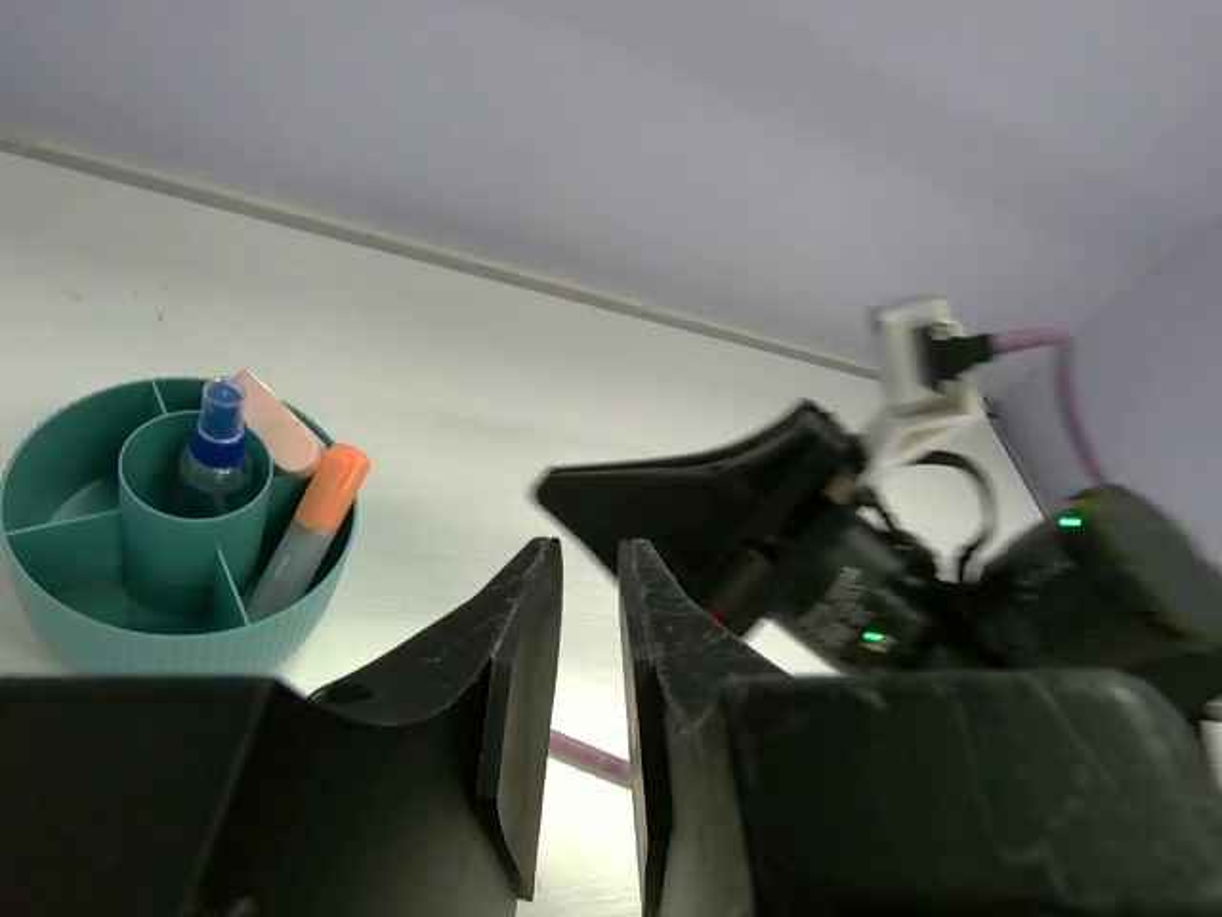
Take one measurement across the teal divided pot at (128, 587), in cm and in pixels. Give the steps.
Physical size ≈ 15.0 cm
Edges: (30, 436), (290, 651)
Size in the image = sqrt((290 - 30)^2 + (651 - 436)^2) = 337 px
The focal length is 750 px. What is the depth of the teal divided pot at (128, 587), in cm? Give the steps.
Distance = focal length * physical size / size in the image = 750 * 15.0 / 337 = 33.4 cm
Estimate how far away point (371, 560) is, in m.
0.467
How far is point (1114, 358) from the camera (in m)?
0.893
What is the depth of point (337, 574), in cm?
36.4
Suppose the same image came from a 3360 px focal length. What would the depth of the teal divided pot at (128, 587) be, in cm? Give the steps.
Distance = focal length * physical size / size in the image = 3360 * 15.0 / 337 = 149.6 cm
